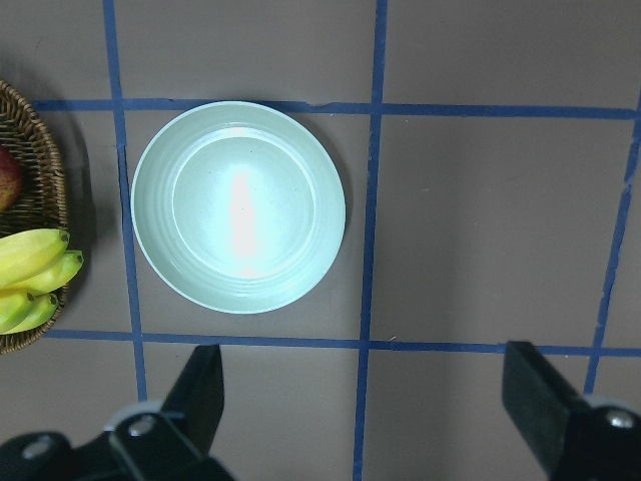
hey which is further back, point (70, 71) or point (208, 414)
Point (70, 71) is more distant.
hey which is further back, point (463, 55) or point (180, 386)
Point (463, 55) is more distant.
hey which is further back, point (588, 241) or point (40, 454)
Point (588, 241) is more distant.
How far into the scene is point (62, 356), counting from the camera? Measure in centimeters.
It's 50.3 centimetres away.
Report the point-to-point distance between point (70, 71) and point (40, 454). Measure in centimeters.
About 42.8 centimetres, straight-line.
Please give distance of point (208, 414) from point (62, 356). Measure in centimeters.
Just about 46.0 centimetres.
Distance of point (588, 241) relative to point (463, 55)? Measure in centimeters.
Roughly 21.5 centimetres in a straight line.
